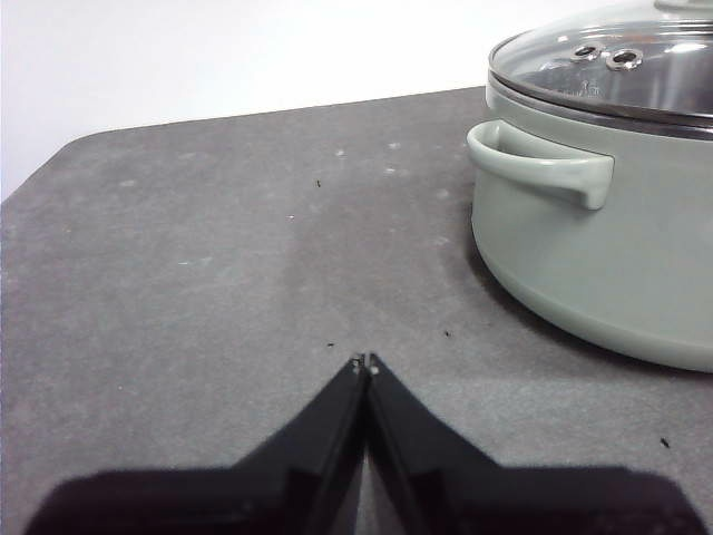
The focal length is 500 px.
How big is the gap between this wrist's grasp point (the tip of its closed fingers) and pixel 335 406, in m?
0.03

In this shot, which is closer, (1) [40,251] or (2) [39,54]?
(1) [40,251]

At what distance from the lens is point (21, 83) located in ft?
2.23

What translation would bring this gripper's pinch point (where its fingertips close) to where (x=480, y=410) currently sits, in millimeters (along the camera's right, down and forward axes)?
(60, 47, 130)

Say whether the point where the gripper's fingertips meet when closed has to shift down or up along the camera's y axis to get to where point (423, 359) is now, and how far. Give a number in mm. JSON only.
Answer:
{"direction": "down", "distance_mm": 27}

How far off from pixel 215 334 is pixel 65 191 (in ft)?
1.16

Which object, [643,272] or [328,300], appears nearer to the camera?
[643,272]

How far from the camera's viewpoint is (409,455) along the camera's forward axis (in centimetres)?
8.1

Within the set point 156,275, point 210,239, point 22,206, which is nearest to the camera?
point 156,275

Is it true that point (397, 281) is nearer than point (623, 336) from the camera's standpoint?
No

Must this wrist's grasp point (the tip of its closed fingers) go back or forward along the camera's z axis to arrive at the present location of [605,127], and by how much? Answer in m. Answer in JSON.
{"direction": "forward", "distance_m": 0.082}

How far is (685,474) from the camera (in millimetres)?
224

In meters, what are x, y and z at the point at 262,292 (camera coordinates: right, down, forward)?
(-0.075, 0.018, 0.368)

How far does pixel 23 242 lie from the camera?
1.527ft

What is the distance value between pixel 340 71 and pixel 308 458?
0.73 meters

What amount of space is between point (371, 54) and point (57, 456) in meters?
0.65

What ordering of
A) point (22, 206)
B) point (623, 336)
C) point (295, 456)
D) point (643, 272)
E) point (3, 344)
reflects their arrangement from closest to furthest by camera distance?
1. point (295, 456)
2. point (643, 272)
3. point (623, 336)
4. point (3, 344)
5. point (22, 206)

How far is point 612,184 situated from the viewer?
0.721ft

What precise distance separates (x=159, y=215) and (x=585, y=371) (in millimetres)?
396

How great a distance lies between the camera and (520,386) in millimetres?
274

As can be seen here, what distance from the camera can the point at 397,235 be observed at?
1.372 feet

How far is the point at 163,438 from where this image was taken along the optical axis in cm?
26.7

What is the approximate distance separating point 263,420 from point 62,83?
64.2 centimetres

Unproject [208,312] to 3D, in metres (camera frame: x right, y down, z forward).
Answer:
(-0.108, 0.031, 0.352)

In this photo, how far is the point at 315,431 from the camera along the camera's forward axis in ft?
0.29

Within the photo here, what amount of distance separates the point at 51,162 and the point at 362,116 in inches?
16.00

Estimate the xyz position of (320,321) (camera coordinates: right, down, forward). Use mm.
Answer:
(-30, 35, 334)
